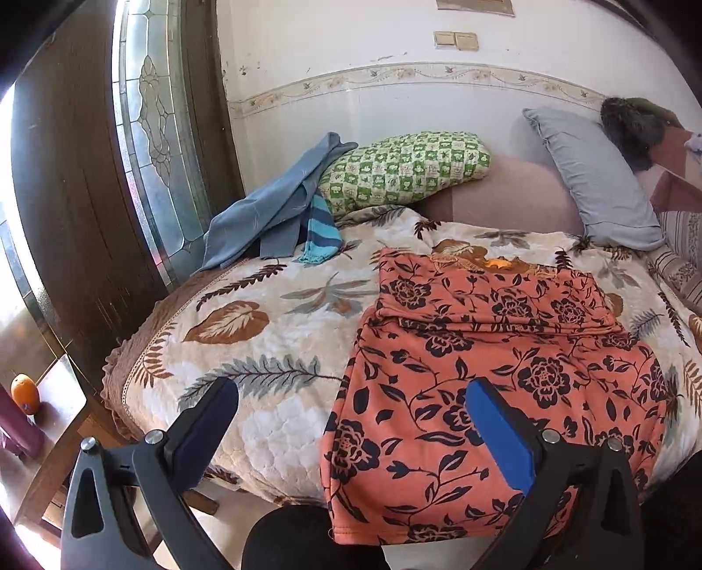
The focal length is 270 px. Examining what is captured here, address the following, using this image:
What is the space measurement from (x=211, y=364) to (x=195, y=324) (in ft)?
0.403

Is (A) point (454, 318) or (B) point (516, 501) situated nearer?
(B) point (516, 501)

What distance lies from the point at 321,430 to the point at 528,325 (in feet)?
1.052

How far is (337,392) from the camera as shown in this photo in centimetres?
29.9

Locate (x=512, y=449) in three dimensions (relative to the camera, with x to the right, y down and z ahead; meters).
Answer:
(0.052, 0.047, 0.065)

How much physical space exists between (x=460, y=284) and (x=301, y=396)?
0.311 metres

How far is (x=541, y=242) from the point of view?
0.581 metres

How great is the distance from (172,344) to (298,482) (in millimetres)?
320

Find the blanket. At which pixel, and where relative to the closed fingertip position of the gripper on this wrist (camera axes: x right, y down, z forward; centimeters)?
(272,350), offset (-11.0, 3.5, 23.9)

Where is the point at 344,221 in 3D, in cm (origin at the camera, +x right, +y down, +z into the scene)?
(-1.7, -23.0, 74.5)

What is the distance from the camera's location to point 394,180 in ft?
2.229

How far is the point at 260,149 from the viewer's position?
1.140 meters

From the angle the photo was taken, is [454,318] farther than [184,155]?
No

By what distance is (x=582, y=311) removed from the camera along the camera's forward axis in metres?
0.349

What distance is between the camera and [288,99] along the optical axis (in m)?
0.951

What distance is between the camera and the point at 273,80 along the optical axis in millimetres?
900

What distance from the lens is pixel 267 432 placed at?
0.893 ft

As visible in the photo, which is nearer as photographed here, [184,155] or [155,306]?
[155,306]
